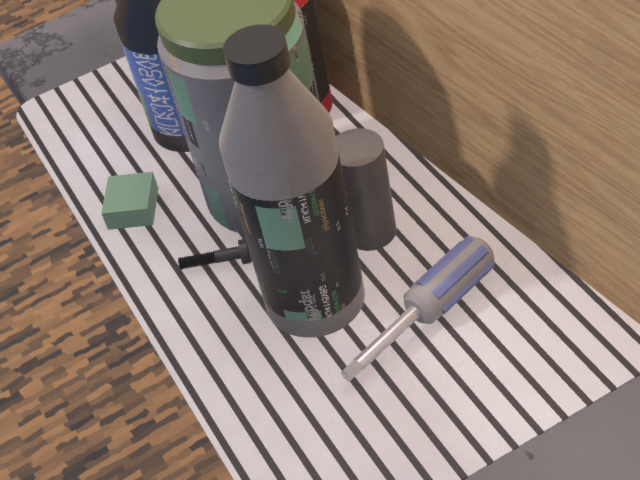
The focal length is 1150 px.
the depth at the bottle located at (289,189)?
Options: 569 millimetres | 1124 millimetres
569 millimetres
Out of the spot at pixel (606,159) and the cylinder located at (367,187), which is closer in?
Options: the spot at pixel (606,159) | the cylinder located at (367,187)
the spot at pixel (606,159)
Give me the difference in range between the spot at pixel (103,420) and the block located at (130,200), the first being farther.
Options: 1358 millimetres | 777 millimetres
777 millimetres
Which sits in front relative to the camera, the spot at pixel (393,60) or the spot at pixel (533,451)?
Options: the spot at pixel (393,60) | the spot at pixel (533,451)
the spot at pixel (533,451)
